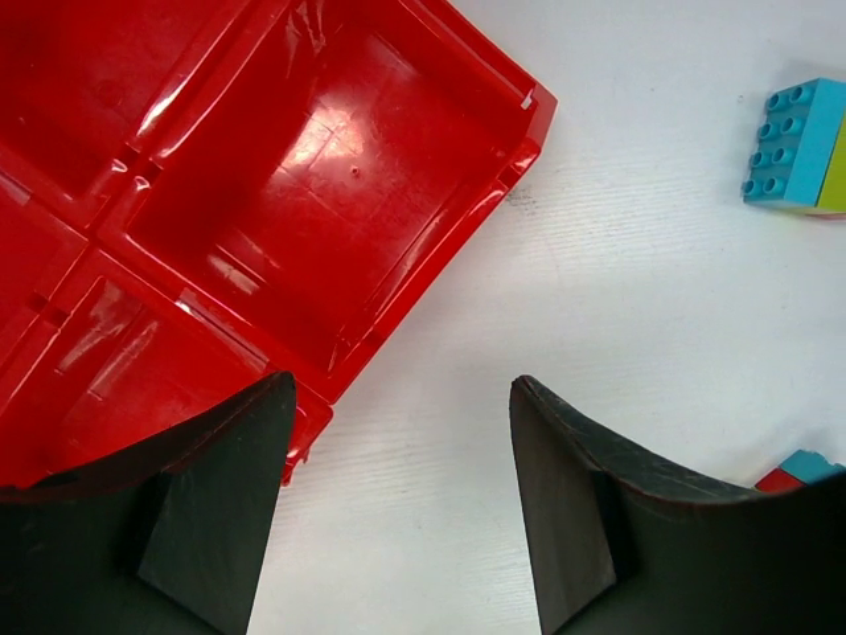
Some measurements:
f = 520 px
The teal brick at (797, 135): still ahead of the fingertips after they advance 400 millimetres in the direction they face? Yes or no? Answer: No.
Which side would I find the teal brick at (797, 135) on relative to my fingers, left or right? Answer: From the hand's current position, the teal brick at (797, 135) is to the right.
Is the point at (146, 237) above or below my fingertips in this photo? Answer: In the photo, the point at (146, 237) is above the fingertips.
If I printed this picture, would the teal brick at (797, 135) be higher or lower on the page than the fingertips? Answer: The teal brick at (797, 135) is higher in the picture.
